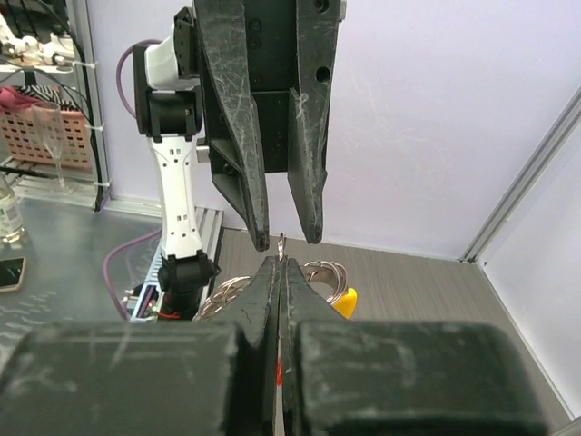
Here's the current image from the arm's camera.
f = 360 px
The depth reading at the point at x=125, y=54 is 0.653 m.
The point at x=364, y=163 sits 0.863 m from the camera.
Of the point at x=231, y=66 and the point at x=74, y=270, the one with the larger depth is the point at x=74, y=270.
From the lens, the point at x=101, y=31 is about 0.670 m away.
